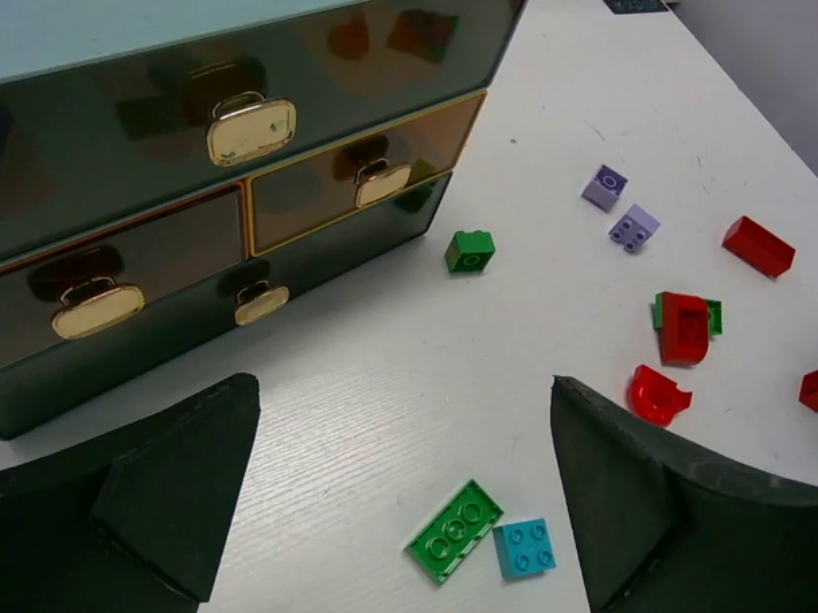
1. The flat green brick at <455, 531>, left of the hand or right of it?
right
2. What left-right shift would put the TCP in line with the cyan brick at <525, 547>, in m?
0.074 m to the right
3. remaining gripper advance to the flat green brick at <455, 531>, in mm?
35 mm
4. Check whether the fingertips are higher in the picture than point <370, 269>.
no
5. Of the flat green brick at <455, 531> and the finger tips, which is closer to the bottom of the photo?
the flat green brick at <455, 531>
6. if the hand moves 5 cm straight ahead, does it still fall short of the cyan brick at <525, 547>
no
